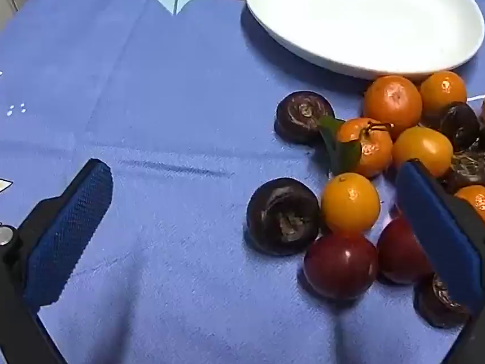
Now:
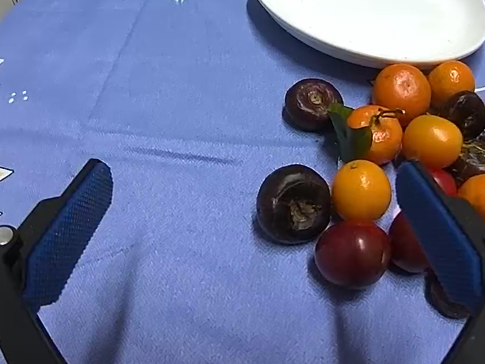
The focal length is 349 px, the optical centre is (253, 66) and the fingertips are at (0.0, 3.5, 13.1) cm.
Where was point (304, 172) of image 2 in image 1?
[292, 186]
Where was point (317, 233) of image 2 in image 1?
[306, 244]
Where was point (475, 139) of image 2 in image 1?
[467, 149]
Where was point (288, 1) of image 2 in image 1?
[281, 13]
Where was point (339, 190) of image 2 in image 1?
[327, 202]
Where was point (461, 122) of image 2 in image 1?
[451, 134]
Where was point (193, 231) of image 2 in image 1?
[186, 242]
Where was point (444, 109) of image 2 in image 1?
[434, 121]
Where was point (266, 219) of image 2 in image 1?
[255, 231]
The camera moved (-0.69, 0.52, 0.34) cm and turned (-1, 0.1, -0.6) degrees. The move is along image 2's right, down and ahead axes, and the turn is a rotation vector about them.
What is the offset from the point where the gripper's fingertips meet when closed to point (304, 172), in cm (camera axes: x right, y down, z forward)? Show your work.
Same point in image 1: (292, 186)
Lens distortion: small
Without the rotation = (292, 186) rotated by (1, -0.1, 0.6) degrees = (290, 180)
Parallax in x = 290 - 304 = -14 px
Pixels from centre = 290 - 253 = 37 px
Depth = (focal length × move right - pixels from centre × move ahead) / parallax = (349 × (-0.69) - 37 × 0.34) / (-14) = (-240.81 - 12.58) / (-14) = -253.39 / (-14) = 18.1 cm
Right of the camera ≈ 2.7 cm
Down from the camera ≈ 5.7 cm
Offset = (right, down, depth) - fingertips = (2.7, 5.7, 18.1) - (0.0, 3.5, 13.1) = (2.7, 2.2, 5.0) cm
Would the fingertips close on that exact spot? no
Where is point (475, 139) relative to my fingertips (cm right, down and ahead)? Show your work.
Same point in image 1: (467, 149)
Lens distortion: too large to triangulate
Depth by eye ≈ 20.8 cm
Right of the camera ≈ 15.9 cm
Down from the camera ≈ 5.2 cm
Offset = (right, down, depth) - fingertips = (15.9, 5.2, 20.8) - (0.0, 3.5, 13.1) = (15.9, 1.7, 7.7) cm
Would the fingertips close on that exact spot? no
